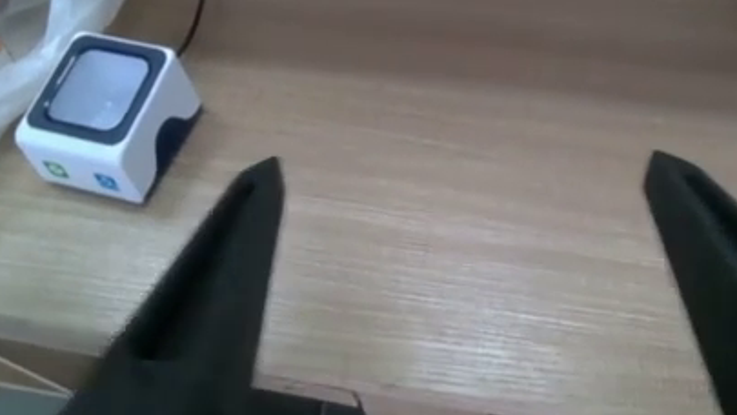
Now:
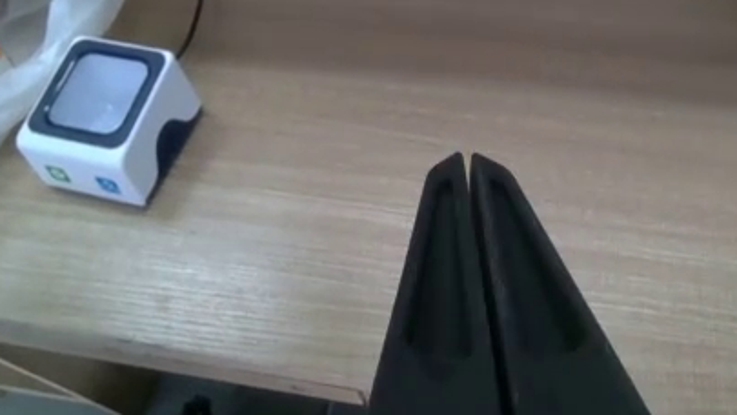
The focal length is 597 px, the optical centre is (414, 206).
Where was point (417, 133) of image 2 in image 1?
[417, 136]
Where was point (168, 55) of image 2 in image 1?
[169, 53]
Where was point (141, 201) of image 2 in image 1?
[139, 198]
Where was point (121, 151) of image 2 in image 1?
[119, 148]
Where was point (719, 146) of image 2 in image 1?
[718, 154]
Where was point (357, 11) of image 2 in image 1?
[359, 13]
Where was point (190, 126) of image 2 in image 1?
[189, 124]
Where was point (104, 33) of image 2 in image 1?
[105, 29]
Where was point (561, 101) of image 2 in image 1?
[561, 106]
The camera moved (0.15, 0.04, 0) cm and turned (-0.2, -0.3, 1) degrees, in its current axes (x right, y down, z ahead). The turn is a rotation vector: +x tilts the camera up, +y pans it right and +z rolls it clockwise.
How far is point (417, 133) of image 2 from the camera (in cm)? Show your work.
Match in image 1: (417, 136)
Lens distortion: small
Without the rotation = (417, 136) rotated by (0.2, 0.3, -1) degrees = (419, 134)
Parallax in x = 419 - 417 = 2 px, too small to triangulate
Depth by eye ≈ 49.0 cm
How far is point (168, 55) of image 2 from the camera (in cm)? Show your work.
Match in image 1: (169, 53)
Lens distortion: small
Without the rotation = (169, 53) rotated by (0.2, 0.3, -1) degrees = (170, 55)
Parallax in x = 170 - 168 = 2 px, too small to triangulate
Depth by eye ≈ 46.2 cm
